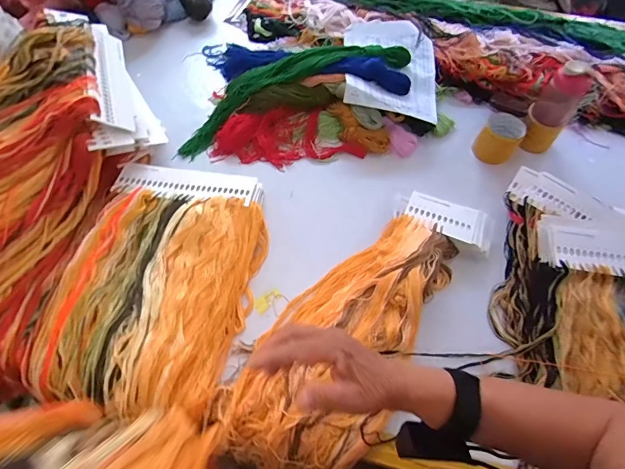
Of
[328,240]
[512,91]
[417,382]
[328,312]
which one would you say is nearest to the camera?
[417,382]

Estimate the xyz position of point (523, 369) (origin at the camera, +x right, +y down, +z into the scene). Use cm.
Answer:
(34.3, 21.9, 60.7)

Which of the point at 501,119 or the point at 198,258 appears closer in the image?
the point at 198,258

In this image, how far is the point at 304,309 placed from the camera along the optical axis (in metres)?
0.663

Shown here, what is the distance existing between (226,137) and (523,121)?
0.644 metres

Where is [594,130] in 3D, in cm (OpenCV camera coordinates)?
(67.7, -24.9, 87.5)

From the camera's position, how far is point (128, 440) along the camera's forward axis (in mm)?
383

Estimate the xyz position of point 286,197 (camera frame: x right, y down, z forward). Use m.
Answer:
(-0.054, -0.076, 0.783)

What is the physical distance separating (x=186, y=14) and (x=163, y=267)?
2.639ft

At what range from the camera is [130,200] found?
0.719 meters

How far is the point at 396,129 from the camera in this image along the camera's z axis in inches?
32.81

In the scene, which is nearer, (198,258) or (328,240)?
(198,258)

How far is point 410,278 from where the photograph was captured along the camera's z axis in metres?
0.627

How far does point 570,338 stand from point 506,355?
0.100m

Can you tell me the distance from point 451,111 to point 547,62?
28.9cm

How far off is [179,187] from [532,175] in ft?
2.275

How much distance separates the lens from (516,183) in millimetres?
731

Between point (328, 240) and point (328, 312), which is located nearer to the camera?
point (328, 312)

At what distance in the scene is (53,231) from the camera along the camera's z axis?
69.1cm

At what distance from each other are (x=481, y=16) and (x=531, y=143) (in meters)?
0.452

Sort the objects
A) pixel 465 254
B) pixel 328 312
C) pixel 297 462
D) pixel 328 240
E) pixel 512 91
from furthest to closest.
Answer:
pixel 512 91 > pixel 328 240 > pixel 465 254 > pixel 328 312 > pixel 297 462

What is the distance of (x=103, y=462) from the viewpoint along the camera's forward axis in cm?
33.9

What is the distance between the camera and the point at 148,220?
709mm
